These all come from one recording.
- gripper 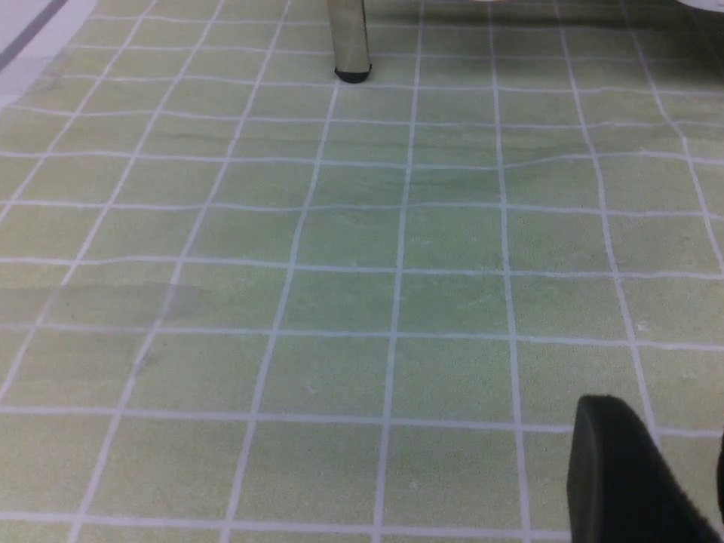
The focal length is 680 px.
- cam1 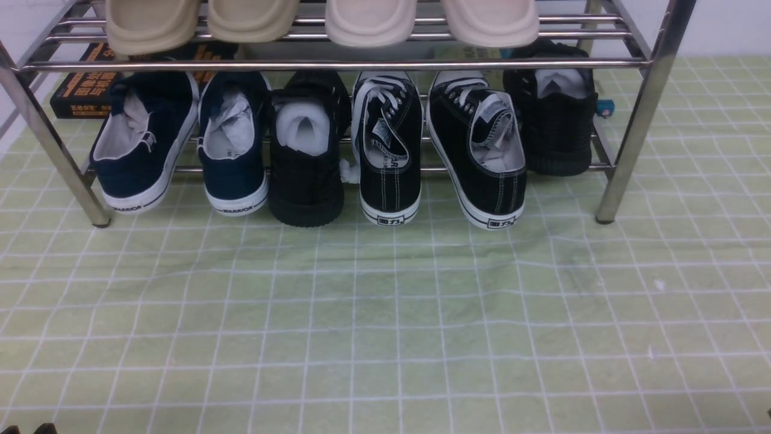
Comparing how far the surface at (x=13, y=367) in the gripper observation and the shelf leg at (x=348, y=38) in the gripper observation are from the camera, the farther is the shelf leg at (x=348, y=38) in the gripper observation.
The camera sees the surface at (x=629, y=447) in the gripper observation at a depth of 9 cm.
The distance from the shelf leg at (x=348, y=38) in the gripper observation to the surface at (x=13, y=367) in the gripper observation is 25 cm.
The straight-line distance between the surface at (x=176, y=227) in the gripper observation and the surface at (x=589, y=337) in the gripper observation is 19 cm.
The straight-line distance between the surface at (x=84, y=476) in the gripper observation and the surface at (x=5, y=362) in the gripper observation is 7 cm.
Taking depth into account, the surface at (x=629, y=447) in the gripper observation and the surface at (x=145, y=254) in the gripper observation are 26 cm apart.
